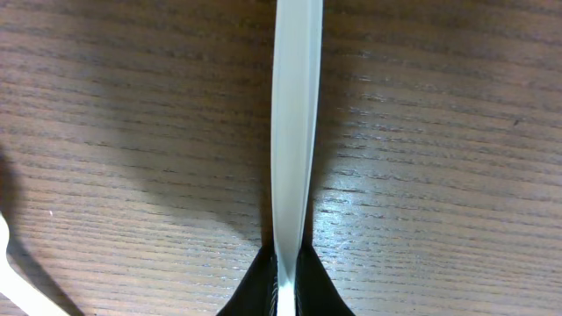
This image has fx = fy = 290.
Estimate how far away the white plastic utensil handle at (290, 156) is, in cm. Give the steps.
Real span ≈ 1.0 cm
Edge pixels: (272, 156), (311, 158)
Span in the image = √((311 - 272)² + (158 - 156)²) = 39 px
Distance = focal length × real span / span in the image = 290 × 1.0 / 39 = 7.4 cm
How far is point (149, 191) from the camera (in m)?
0.080
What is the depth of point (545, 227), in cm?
9.0
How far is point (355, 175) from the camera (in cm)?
7.7
